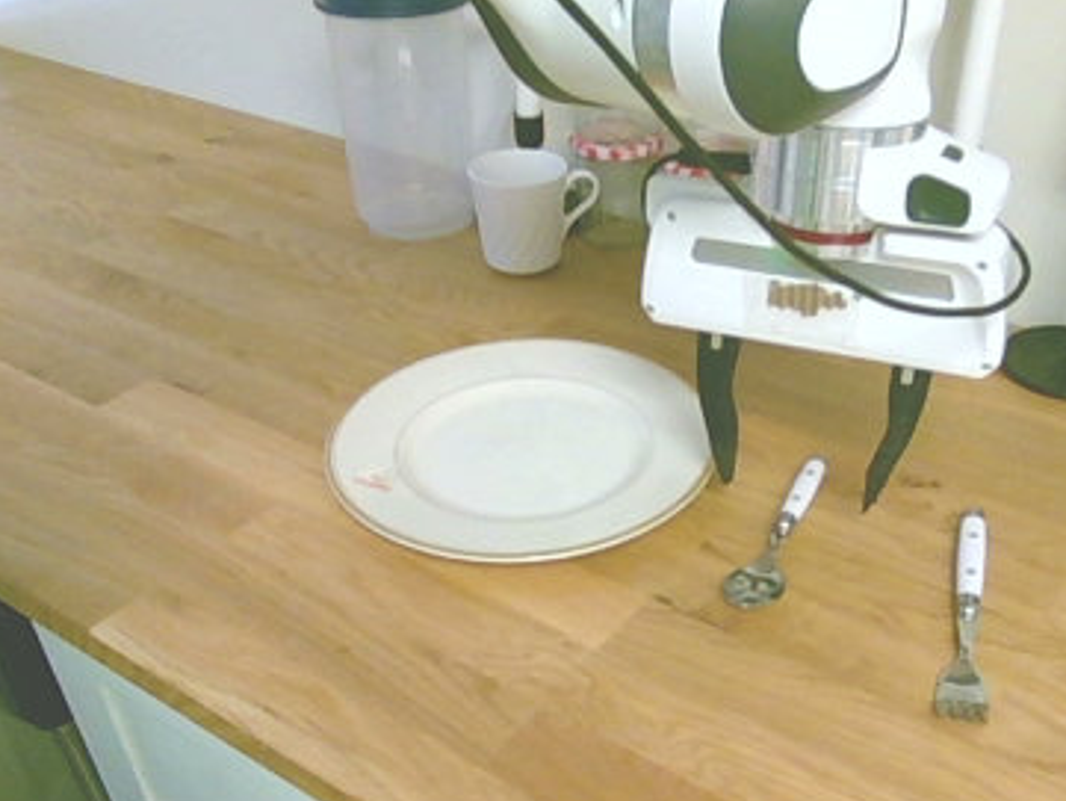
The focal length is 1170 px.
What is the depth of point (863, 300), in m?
0.603
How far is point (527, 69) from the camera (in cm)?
53.8
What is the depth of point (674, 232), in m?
0.626
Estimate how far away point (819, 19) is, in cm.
45.2
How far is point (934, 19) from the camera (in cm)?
52.5
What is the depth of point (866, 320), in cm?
60.8
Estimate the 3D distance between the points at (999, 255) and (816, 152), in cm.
10.1
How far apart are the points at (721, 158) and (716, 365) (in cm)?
11.4
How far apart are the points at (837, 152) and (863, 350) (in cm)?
11.1
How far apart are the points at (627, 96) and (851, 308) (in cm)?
17.1
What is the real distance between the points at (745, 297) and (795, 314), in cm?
2.9
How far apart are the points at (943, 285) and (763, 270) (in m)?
0.093
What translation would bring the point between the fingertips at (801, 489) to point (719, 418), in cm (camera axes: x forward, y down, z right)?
-1.4, -4.1, -5.0
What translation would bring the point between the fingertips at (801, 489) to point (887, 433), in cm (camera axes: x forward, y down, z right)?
-5.3, -2.9, 3.9
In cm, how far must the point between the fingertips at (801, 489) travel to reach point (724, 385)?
8.0
